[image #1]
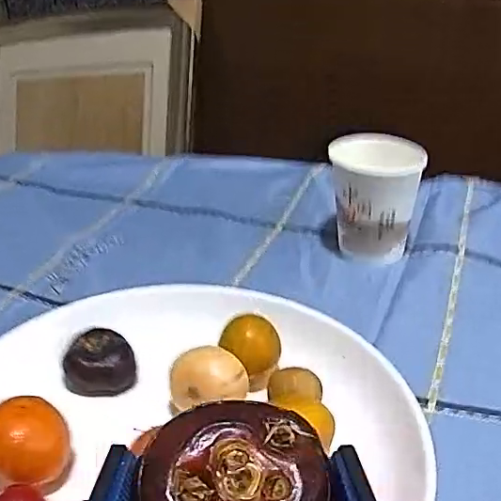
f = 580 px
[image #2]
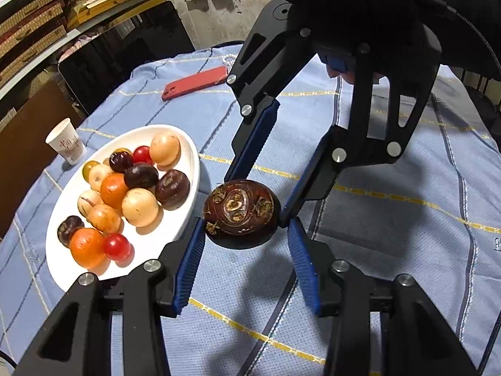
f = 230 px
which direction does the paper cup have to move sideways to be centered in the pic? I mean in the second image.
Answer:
Right.
